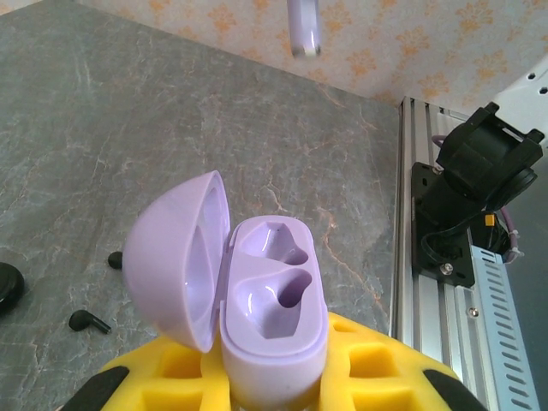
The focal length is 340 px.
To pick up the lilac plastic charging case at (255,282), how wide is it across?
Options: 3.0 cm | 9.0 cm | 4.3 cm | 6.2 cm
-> 4.3 cm
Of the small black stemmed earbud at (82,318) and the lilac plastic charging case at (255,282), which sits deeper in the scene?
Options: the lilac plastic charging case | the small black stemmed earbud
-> the small black stemmed earbud
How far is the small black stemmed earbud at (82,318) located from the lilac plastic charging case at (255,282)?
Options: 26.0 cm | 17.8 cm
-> 26.0 cm
